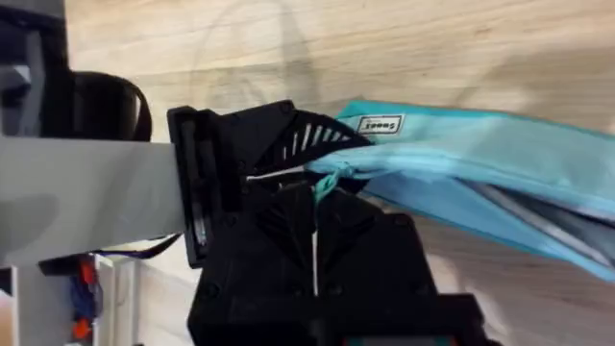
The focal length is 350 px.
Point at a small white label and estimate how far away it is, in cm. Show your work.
Position in the image: (375, 124)
Edge pixels: (358, 124), (401, 124)
Apparent size = 401 − 358 = 43 px
Physical size ≈ 3.2 cm
Distance from the camera = focal length × physical size ÷ apparent size = 350 × 3.2 ÷ 43 = 26.0 cm
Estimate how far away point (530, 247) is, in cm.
22.6
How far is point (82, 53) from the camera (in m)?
0.565
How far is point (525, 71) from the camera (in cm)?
24.9
